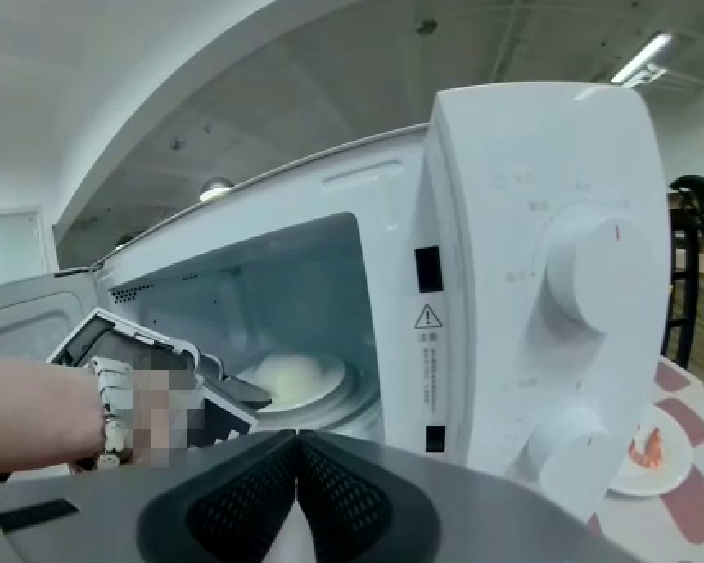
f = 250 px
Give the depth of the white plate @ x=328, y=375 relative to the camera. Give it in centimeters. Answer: ~27.8 cm.
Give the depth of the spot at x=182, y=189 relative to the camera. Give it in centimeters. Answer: ~400.8 cm.
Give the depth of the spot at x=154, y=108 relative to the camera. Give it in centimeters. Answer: ~110.0 cm.
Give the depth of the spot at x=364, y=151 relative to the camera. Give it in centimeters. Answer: ~12.4 cm.
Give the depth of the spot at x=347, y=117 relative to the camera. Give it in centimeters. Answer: ~383.5 cm.
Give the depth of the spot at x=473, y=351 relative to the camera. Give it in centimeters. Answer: ~9.8 cm.
